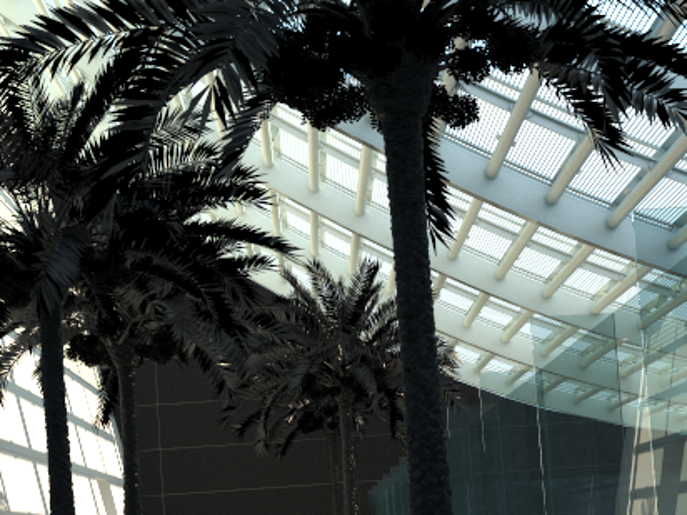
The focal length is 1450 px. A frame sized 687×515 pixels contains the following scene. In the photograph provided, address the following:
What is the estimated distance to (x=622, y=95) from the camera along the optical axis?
7.87 meters

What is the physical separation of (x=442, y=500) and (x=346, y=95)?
9.57ft

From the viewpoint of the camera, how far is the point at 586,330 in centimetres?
869

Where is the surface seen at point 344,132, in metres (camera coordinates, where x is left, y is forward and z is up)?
(-0.03, 21.60, 1.79)

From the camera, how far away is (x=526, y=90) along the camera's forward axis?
17461 millimetres

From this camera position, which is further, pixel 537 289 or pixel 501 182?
pixel 537 289

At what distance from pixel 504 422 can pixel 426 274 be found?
2.53m

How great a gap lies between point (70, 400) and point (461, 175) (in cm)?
1378

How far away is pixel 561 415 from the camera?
28.2 ft

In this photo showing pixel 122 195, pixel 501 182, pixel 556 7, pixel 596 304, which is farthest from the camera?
pixel 596 304

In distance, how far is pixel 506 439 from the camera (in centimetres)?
1139

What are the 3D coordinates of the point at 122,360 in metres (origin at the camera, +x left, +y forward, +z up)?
(3.10, 20.65, -1.48)

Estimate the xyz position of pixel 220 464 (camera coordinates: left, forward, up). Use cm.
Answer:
(330, 3912, -560)

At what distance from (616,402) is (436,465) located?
121 cm

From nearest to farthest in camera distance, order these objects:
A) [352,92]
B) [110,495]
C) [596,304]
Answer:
[352,92] → [596,304] → [110,495]

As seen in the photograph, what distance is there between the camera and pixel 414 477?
9.01m

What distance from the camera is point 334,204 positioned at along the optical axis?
90.4 feet

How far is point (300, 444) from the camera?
39250mm

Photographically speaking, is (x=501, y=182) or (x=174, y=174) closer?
(x=174, y=174)

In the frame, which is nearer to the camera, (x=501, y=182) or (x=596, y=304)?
(x=501, y=182)

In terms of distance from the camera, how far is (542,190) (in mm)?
21389

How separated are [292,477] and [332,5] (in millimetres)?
30471

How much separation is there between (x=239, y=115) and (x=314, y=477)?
28683 millimetres
